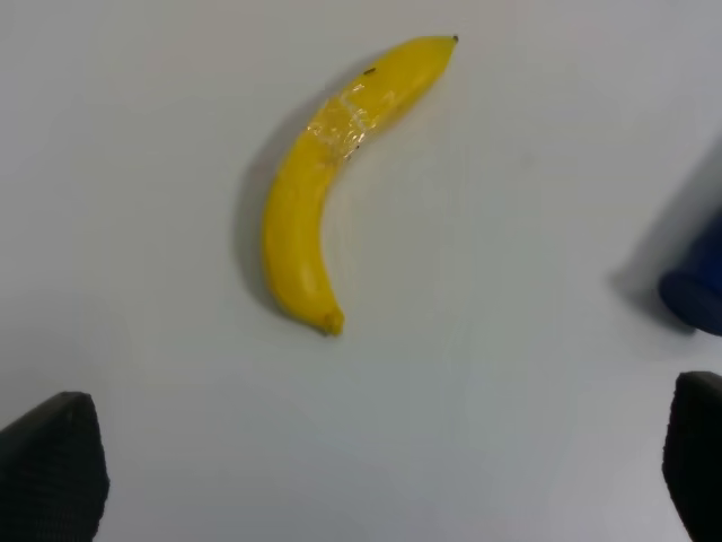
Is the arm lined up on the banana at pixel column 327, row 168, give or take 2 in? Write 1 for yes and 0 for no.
1

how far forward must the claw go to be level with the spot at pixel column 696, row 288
Around 8.6 in to go.

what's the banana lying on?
a plain, pale surface

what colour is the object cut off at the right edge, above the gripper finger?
It's dark blue.

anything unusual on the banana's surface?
There's a shiny, wrinkled patch that looks like clear tape around its upper part.

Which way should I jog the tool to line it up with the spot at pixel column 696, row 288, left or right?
Hmm, right.

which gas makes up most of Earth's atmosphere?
nitrogen

